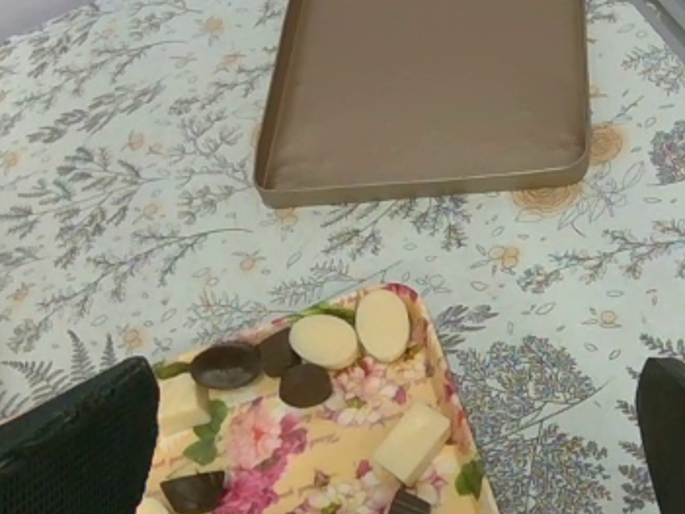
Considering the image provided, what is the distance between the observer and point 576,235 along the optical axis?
1.477ft

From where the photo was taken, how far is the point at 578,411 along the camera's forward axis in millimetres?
395

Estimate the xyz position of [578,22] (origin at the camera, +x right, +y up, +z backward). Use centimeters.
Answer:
(15.2, 15.0, -53.3)

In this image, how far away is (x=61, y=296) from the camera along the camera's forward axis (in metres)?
0.534

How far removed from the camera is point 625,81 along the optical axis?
1.640 ft

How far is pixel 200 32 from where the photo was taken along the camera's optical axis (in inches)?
25.39

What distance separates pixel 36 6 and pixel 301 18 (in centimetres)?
24.0

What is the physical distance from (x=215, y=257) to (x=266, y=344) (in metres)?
0.089

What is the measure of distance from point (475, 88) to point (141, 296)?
0.790 ft

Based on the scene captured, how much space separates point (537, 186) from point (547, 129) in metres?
0.041

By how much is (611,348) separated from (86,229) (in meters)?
0.340

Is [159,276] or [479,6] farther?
[479,6]

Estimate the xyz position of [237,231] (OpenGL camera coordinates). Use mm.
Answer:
(-63, 15, -522)

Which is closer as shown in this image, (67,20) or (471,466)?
(471,466)

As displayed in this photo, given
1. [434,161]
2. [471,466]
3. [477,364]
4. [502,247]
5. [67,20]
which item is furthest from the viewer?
[67,20]

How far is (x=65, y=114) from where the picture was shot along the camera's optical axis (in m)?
0.635

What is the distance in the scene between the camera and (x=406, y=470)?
0.384 meters

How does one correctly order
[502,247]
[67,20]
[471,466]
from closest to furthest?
[471,466]
[502,247]
[67,20]

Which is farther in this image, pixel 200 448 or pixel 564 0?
pixel 564 0

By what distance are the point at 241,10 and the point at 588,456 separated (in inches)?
16.80

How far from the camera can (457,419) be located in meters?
0.397

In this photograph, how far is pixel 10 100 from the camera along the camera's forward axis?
0.664 metres

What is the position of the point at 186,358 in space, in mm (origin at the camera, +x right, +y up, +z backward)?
(-82, -54, -455)
